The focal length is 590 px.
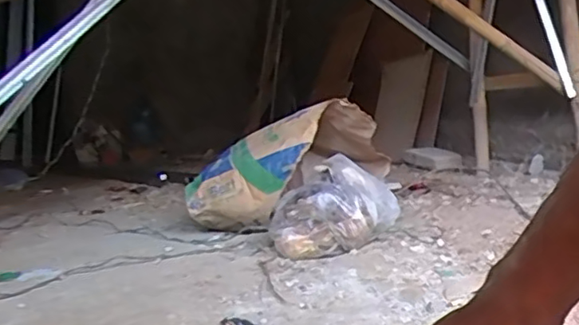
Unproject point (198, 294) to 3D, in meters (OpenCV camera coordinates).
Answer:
(-0.177, 0.259, 1.159)

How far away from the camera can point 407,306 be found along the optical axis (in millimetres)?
1010

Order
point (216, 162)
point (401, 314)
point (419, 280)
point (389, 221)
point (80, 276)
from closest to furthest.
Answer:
point (401, 314)
point (419, 280)
point (80, 276)
point (389, 221)
point (216, 162)

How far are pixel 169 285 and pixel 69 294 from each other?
20.5cm

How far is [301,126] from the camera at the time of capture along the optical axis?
165.0 cm

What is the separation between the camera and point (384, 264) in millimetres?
1246

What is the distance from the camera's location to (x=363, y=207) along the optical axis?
141.0 centimetres

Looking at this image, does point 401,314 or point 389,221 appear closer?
point 401,314

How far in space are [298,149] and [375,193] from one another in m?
0.237

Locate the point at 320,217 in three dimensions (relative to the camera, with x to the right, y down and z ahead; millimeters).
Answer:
(73, 131, 1397)

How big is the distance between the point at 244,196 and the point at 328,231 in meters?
0.356

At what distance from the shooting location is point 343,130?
5.502ft

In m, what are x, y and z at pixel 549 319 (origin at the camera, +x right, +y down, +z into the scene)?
(0.139, 0.084, 0.316)

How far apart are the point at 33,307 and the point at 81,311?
5.12 inches

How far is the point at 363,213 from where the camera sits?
54.98 inches

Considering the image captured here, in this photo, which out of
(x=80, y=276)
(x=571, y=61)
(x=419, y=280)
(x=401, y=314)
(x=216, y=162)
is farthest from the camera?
(x=571, y=61)

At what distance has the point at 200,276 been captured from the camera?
1296mm

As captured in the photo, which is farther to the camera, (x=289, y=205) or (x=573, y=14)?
(x=573, y=14)

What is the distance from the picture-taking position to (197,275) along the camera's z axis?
130.3 cm

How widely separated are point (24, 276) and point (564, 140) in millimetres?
2286

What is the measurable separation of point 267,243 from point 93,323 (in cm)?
54.7

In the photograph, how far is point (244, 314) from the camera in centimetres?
100.2

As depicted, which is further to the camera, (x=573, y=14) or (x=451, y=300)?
(x=573, y=14)
